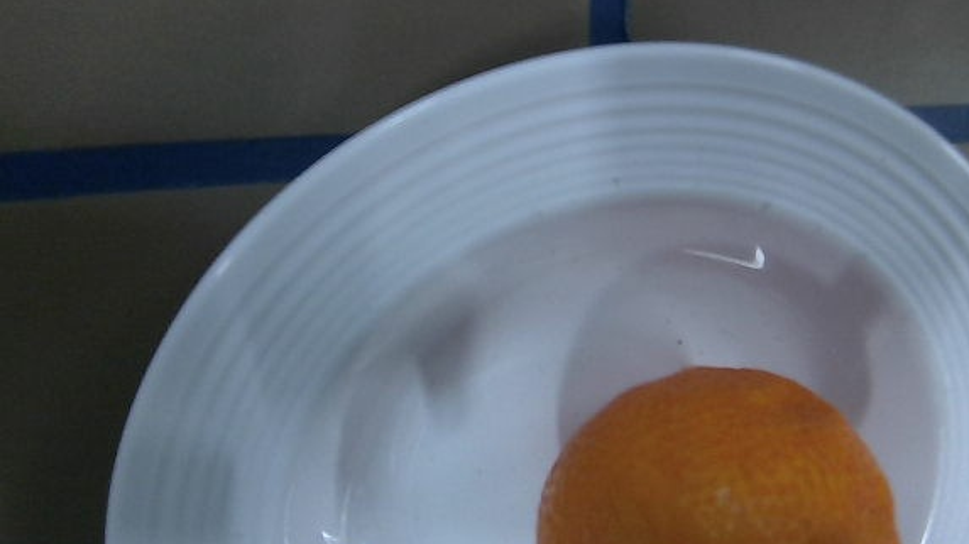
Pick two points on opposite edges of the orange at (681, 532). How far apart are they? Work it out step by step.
Actual size ≈ 6.9 cm
Edges: (538, 532), (895, 532)
Apparent size = 895 - 538 = 357 px
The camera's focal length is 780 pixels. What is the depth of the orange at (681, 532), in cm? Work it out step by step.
Distance = focal length * actual size / apparent size = 780 * 6.9 / 357 = 15.1 cm
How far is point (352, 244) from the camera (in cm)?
14.3
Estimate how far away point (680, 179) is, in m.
0.155
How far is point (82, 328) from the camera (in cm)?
16.8
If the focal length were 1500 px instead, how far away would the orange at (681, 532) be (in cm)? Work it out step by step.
Distance = focal length * actual size / apparent size = 1500 * 6.9 / 357 = 29.0 cm
